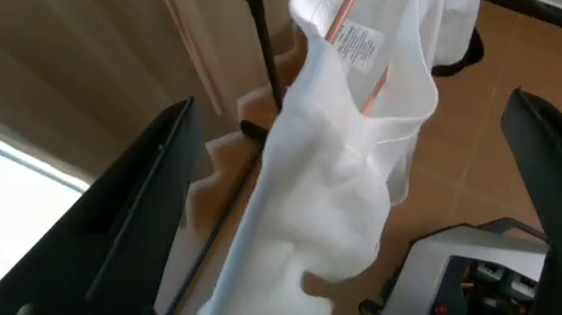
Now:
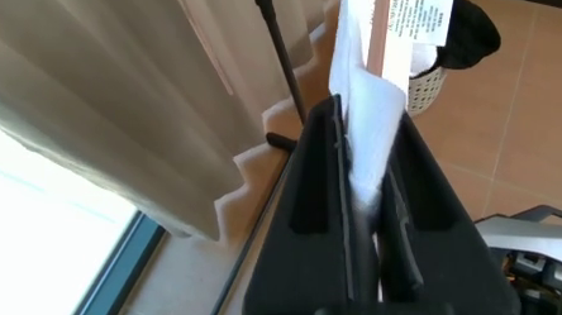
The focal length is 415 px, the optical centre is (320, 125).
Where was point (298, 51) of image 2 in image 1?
[281, 37]
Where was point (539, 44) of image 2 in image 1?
[519, 56]
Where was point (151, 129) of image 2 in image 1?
[122, 116]
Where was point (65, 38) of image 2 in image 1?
[35, 21]
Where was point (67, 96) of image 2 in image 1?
[34, 82]
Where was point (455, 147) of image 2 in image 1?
[428, 151]
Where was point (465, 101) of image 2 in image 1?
[442, 106]
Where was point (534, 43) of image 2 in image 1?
[514, 54]
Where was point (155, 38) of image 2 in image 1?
[133, 22]
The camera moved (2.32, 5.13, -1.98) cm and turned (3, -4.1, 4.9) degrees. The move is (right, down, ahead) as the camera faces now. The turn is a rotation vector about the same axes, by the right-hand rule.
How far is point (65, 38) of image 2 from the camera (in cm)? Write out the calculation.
Same point in image 1: (35, 21)
Lens distortion: small
With the camera's turn undone = (35, 21) rotated by (-3, 4.1, -4.9) degrees = (73, 70)
Parallax in y = 70 - 38 = 32 px
Pixels from centre = 70 - 125 = -55 px
Depth = (focal length × move down - pixels from centre × move ahead) / parallax = (415 × 5.13 - (-55) × (-1.98)) / 32 = (2128.95 - 108.9) / 32 = 2020.05 / 32 = 63.1 cm
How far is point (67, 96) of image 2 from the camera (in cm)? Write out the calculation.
Same point in image 1: (34, 82)
Lens distortion: small
With the camera's turn undone = (34, 82) rotated by (-3, 4.1, -4.9) degrees = (75, 127)
Parallax in y = 127 - 96 = 31 px
Pixels from centre = 127 - 125 = 2 px
Depth = (focal length × move down - pixels from centre × move ahead) / parallax = (415 × 5.13 - 2 × (-1.98)) / 31 = (2128.95 - (-3.96)) / 31 = 2132.91 / 31 = 68.8 cm
